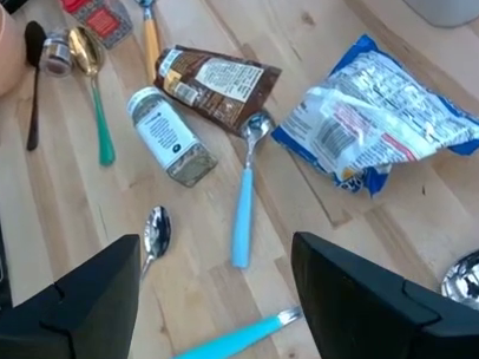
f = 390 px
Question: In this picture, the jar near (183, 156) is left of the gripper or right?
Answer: The jar near (183, 156)? left.

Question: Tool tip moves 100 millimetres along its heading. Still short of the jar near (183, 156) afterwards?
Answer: Yes

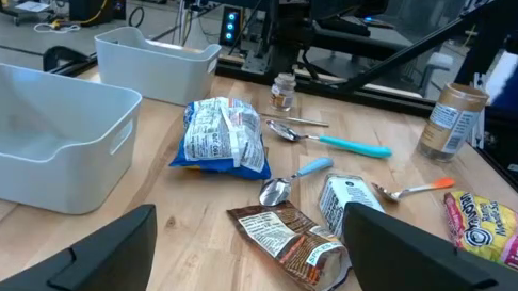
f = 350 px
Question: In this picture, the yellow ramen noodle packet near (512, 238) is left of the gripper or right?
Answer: The yellow ramen noodle packet near (512, 238)? right.

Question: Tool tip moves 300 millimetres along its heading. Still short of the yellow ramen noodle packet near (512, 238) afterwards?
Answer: No

